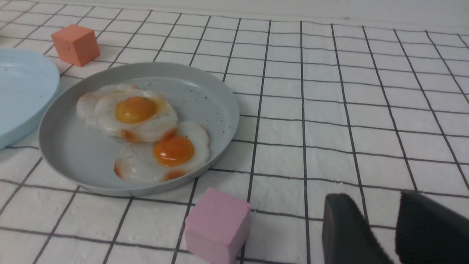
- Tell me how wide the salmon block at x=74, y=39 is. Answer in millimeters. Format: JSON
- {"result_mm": 50}
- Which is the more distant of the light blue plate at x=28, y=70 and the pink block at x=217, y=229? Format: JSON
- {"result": "light blue plate"}
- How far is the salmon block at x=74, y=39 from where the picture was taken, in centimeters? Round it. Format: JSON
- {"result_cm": 40}
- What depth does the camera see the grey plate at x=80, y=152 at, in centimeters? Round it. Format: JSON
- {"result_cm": 31}
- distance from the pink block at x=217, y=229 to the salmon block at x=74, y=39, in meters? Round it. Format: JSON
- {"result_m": 0.32}
